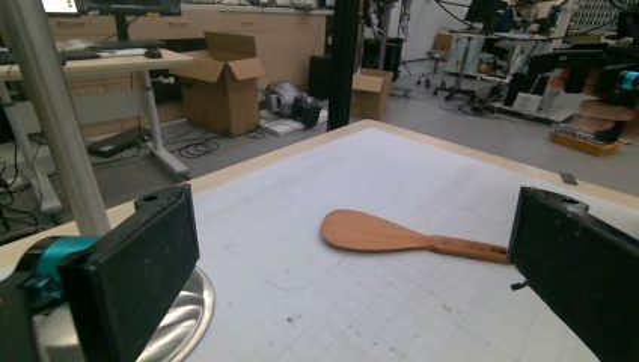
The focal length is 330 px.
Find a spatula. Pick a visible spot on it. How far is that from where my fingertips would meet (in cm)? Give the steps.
Where the fingertips would meet: pixel (349, 199), depth ≈ 11.2 cm
Spatula: pixel (357, 231), depth ≈ 39.5 cm
Forward = object depth − fingertip depth = 39.5 − 11.2 = 28.3 cm
Right of the fingertips ≈ 3.7 cm
Down from the fingertips ≈ 5.5 cm
Total distance = √(forward² + right² + down²) = √(28.3² + 3.7² + 5.5²) = 29.1 cm
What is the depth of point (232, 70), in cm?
203.6
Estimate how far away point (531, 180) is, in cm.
56.8
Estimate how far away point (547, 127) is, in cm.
307.2
